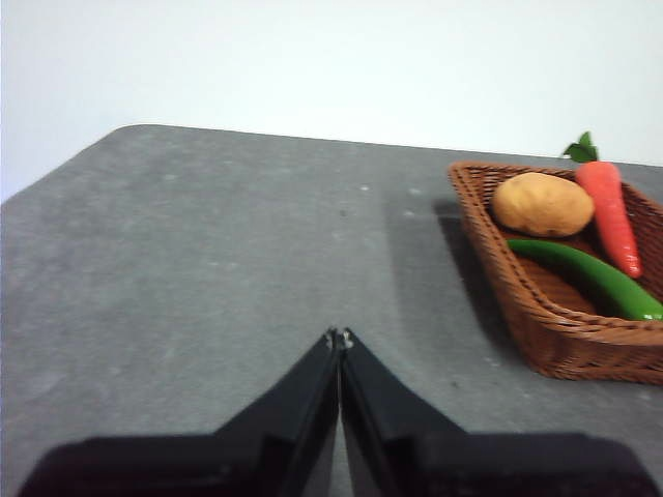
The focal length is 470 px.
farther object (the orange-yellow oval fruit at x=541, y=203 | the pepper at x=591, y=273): orange-yellow oval fruit
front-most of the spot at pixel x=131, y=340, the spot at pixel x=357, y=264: spot at pixel x=131, y=340
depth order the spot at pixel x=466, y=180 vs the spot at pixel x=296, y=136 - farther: spot at pixel x=296, y=136
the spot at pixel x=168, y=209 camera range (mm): 491
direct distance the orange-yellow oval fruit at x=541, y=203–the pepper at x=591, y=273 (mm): 99
